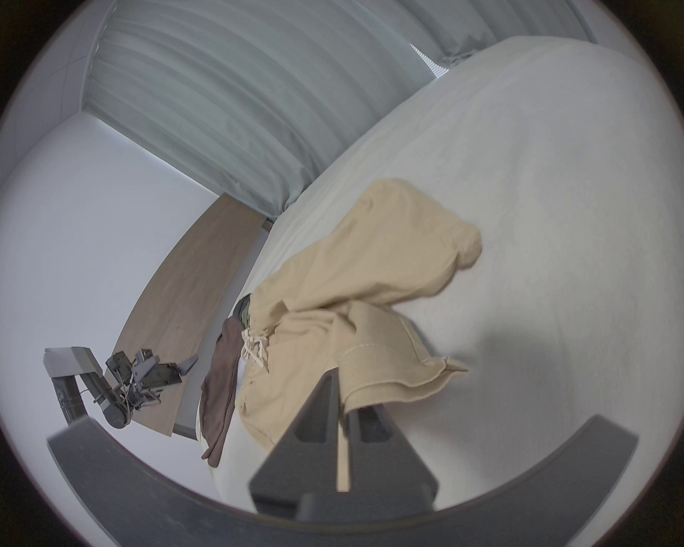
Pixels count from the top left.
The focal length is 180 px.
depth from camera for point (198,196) 1073mm
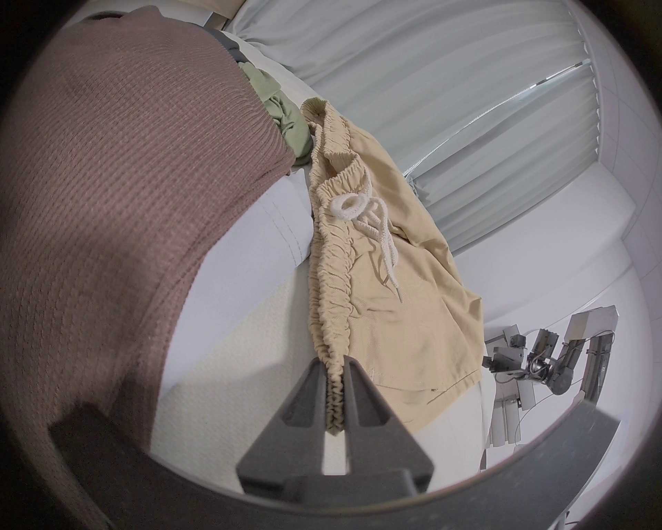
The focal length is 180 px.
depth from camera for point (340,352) 80mm
